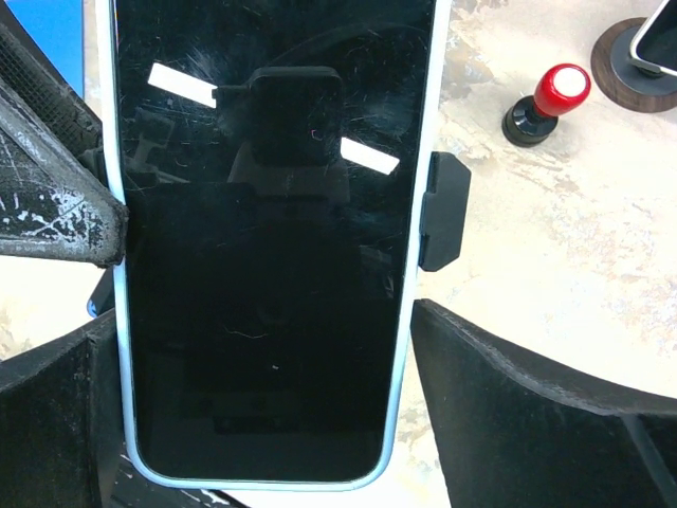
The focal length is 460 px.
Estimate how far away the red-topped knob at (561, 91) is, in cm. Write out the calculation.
Real size ≈ 3.3 cm
Opposite edges: (544, 75), (576, 106)
Apparent size = √((576 - 544)² + (106 - 75)²) = 45 px
Depth = focal length · real size / apparent size = 460 · 3.3 / 45 = 33.7 cm
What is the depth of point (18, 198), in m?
0.092
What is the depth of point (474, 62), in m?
0.429
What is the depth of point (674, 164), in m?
0.402
